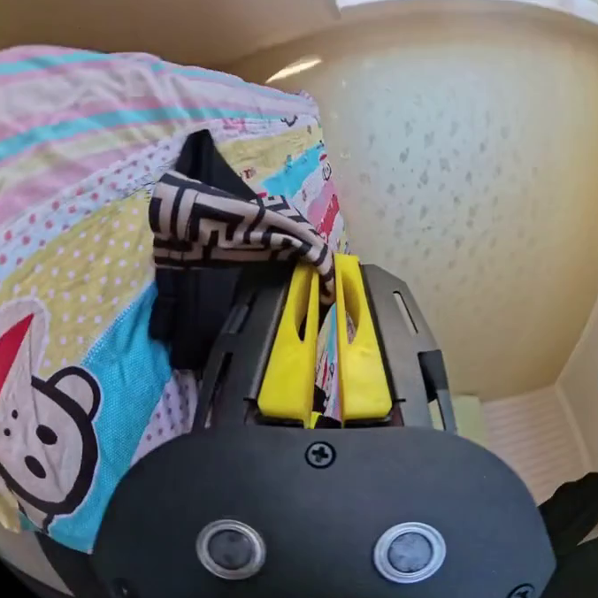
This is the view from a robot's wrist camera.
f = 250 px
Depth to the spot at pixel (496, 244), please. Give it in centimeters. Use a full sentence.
Along the camera's viewing axis, the spot at pixel (496, 244) is 121.5 cm out.

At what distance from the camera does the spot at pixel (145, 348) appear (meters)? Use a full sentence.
The distance from the camera to the spot at pixel (145, 348) is 0.259 m.

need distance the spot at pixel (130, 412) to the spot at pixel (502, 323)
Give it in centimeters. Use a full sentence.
The estimated distance from the spot at pixel (502, 323) to the spot at pixel (130, 412) is 222.3 cm.

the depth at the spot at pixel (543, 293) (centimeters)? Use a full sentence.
In camera coordinates, the spot at pixel (543, 293) has a depth of 132.4 cm.

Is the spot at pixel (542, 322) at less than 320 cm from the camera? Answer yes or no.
Yes

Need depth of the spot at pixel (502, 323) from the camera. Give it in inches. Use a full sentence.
The spot at pixel (502, 323) lies at roughly 61.5 in from the camera.

